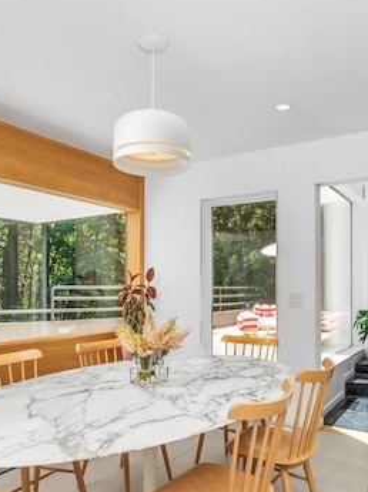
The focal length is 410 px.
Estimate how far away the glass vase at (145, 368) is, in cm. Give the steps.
Endpoints: (130, 370), (162, 370)
Physical size ≈ 17.1 cm
Size in pixels = 162 - 130 = 32 px
Distance = focal length · physical size / size in pixels = 410 · 17.1 / 32 = 219.1 cm
